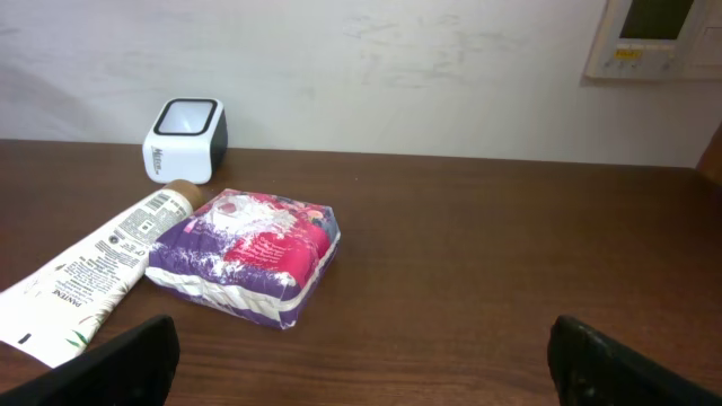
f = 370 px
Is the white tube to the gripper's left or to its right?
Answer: Left.
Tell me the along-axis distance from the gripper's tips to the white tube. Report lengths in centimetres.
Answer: 14 cm.
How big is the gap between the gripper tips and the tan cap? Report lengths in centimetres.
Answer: 37 cm.
